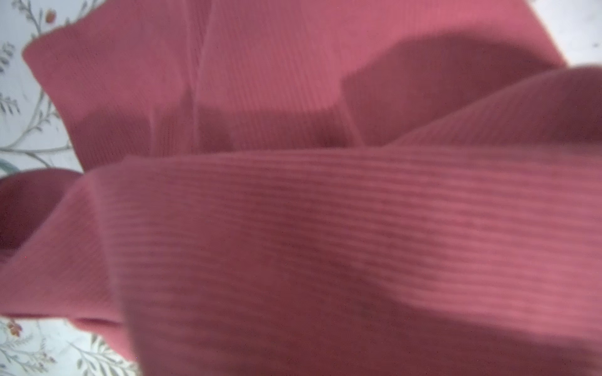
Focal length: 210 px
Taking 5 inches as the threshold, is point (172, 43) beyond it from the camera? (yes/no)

No.

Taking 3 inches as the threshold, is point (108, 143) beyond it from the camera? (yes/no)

Yes.

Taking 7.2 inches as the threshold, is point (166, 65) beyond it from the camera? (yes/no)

No.

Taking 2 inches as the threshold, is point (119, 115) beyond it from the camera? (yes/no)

Yes.

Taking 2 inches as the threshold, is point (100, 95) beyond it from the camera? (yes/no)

Yes.

